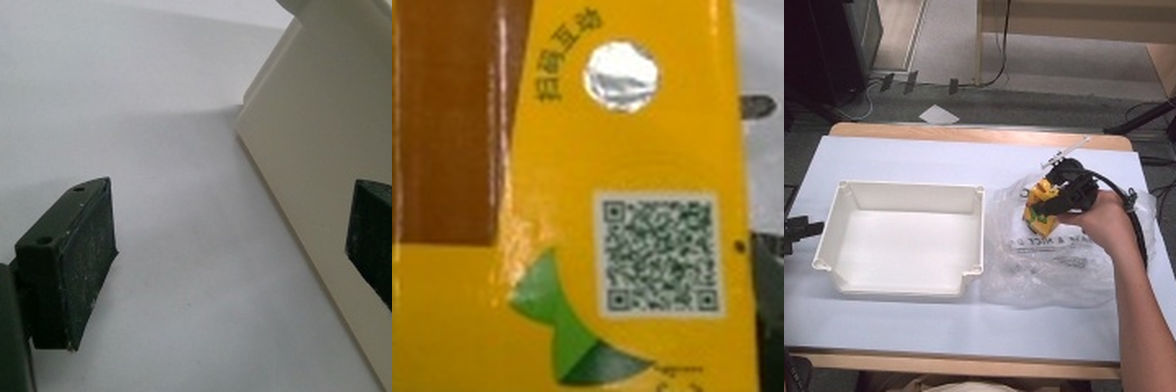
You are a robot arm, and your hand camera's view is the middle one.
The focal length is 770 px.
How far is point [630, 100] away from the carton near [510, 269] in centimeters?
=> 2.0 centimetres
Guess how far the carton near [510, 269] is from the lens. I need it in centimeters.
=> 7.1 centimetres
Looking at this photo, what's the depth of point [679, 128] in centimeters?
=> 7.6 centimetres
